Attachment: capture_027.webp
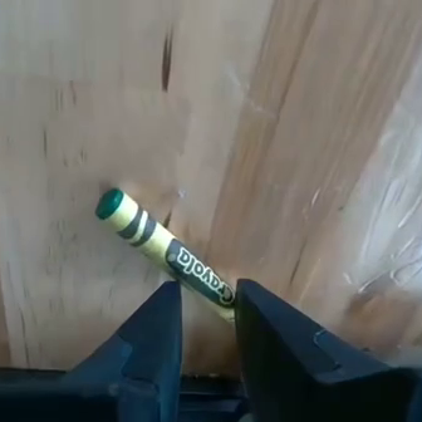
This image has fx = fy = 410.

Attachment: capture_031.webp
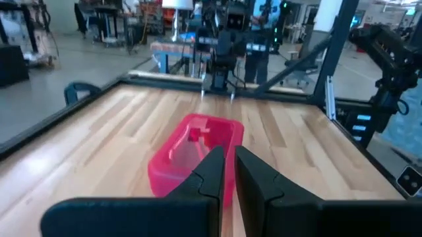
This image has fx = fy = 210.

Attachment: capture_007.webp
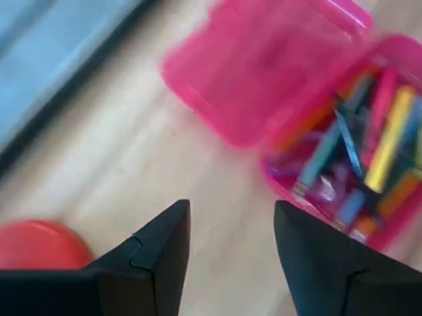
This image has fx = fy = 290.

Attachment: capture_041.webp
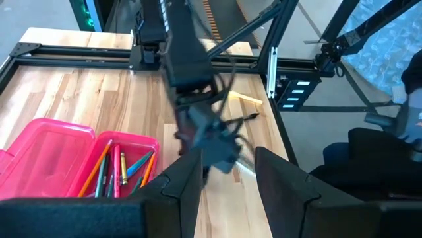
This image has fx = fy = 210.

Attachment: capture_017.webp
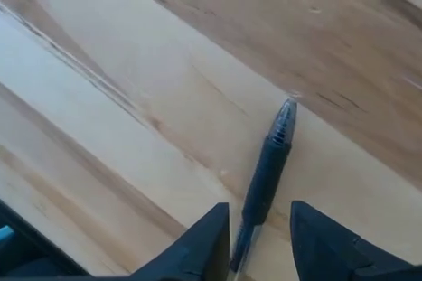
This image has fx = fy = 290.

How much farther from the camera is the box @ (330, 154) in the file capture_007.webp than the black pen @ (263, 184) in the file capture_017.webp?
173 millimetres.
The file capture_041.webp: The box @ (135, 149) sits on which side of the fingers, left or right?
Left.
